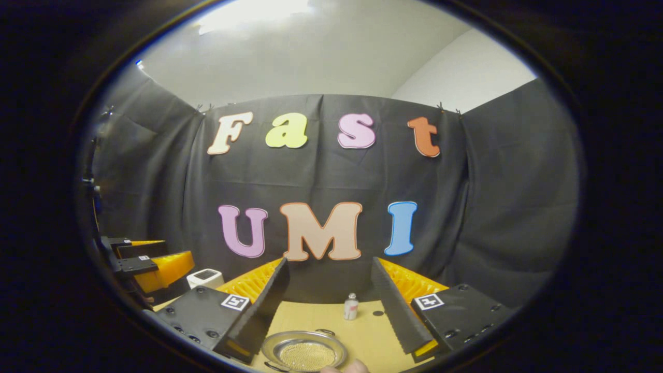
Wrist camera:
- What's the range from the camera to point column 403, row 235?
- 75cm
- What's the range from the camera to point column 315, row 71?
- 177cm
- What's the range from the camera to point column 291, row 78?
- 181cm
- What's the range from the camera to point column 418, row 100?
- 167cm
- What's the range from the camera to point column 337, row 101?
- 89cm
